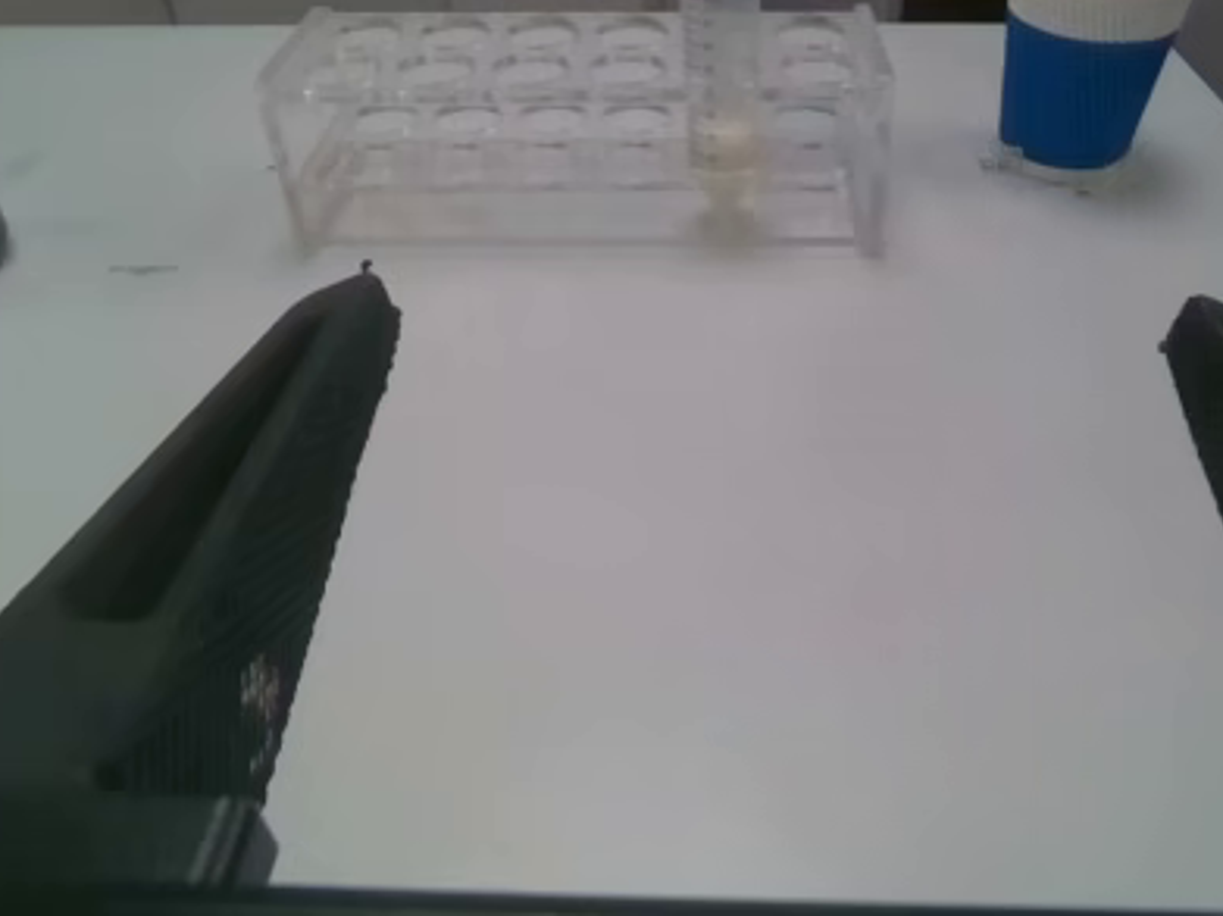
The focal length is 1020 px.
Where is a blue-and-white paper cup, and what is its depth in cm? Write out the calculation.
Position in the image: (1090, 35)
Edges: (1009, 52), (1162, 61)
Apparent size = sqrt((1162 - 1009)**2 + (61 - 52)**2) = 153 px
Real size ~ 6.1 cm
Distance = focal length * real size / apparent size = 1020 * 6.1 / 153 = 40.7 cm
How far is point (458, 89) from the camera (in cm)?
39.5
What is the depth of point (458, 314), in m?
0.382
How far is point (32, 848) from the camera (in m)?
0.061
